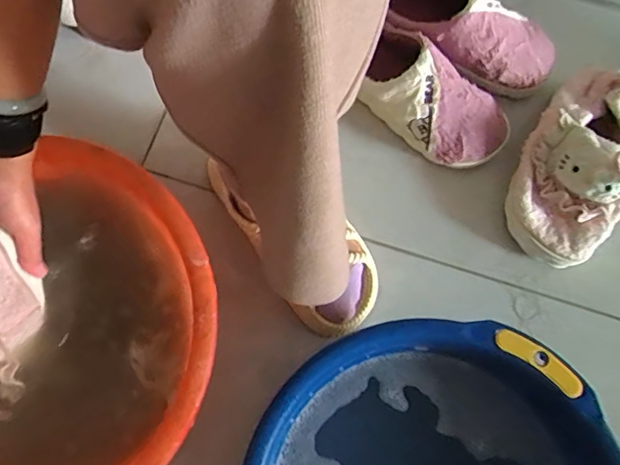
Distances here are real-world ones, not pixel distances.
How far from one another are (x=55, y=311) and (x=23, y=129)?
0.194m

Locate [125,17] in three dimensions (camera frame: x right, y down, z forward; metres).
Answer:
(-0.092, -0.107, 0.232)

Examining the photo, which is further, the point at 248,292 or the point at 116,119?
the point at 248,292

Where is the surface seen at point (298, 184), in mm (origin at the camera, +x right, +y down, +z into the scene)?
(-7, -27, 264)

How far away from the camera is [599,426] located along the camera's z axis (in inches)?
17.18

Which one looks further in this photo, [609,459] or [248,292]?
[248,292]

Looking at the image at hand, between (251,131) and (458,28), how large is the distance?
0.437 meters

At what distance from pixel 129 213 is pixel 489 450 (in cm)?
42.4

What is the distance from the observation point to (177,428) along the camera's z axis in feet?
1.356

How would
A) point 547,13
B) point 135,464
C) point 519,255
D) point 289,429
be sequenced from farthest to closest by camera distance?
1. point 547,13
2. point 519,255
3. point 289,429
4. point 135,464

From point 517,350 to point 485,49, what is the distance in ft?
1.198

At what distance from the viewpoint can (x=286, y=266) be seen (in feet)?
1.101

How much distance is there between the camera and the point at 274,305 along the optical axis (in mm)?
737

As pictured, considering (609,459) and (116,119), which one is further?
(116,119)

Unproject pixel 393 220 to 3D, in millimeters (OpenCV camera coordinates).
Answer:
(105, -16, 621)

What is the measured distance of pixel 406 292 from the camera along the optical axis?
0.594m

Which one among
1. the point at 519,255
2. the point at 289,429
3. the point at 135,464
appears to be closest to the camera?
the point at 135,464

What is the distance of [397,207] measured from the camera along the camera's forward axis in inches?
24.63

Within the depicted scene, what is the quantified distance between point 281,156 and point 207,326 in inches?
9.01

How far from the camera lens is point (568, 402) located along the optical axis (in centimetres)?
44.3

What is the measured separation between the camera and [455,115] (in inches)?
22.45

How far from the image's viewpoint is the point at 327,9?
0.619 feet

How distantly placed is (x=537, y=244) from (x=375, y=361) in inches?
9.65
